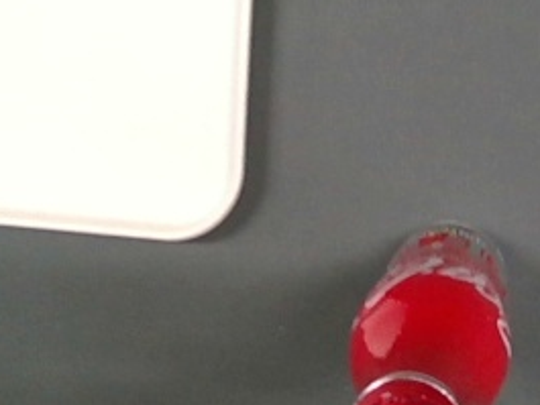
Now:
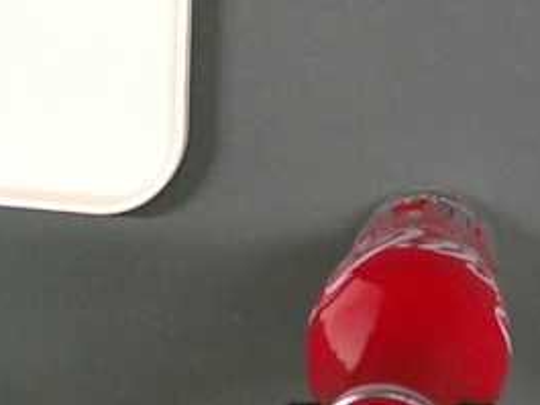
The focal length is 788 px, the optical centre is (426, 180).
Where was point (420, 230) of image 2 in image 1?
[441, 259]
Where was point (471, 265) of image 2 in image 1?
[480, 287]
